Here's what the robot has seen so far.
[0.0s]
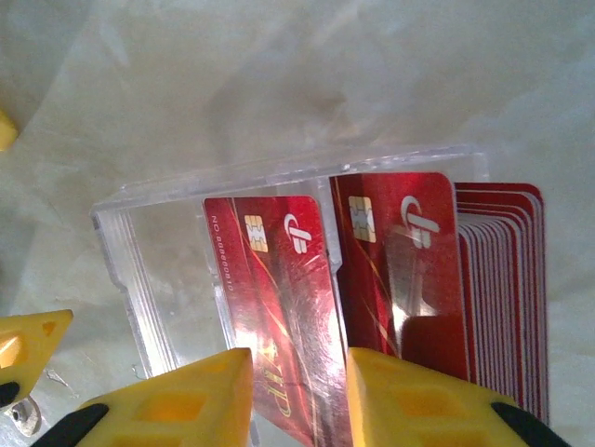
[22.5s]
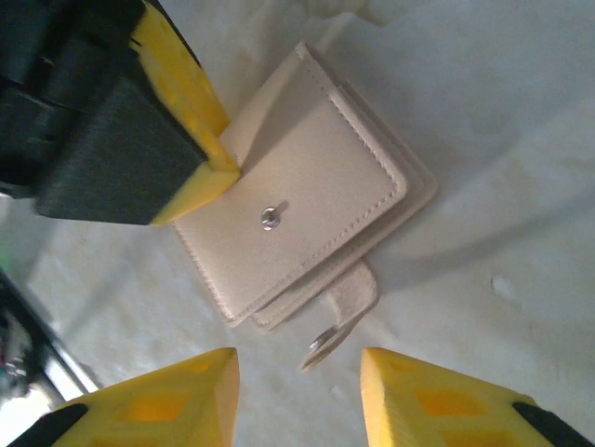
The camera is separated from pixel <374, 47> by 14 cm.
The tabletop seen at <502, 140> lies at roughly 12 cm from the camera.
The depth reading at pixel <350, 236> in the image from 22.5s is 13 cm.
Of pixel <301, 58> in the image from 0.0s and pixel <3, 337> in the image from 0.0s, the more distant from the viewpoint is pixel <301, 58> in the image from 0.0s.
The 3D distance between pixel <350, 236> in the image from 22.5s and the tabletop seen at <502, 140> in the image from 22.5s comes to 6 cm.
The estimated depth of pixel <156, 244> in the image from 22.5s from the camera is 22 cm.
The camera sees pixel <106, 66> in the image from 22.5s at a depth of 10 cm.
